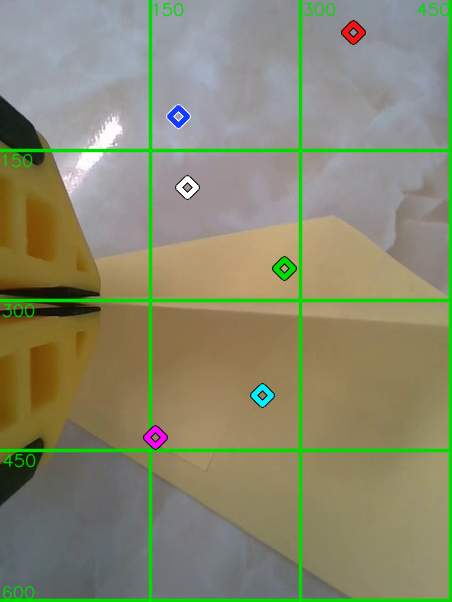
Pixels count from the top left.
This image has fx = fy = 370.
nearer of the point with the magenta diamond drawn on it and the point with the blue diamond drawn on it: The point with the magenta diamond drawn on it
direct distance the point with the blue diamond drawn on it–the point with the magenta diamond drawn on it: 10 cm
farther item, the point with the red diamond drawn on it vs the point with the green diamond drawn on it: The point with the red diamond drawn on it
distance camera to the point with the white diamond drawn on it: 12 cm
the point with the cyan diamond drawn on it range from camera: 11 cm
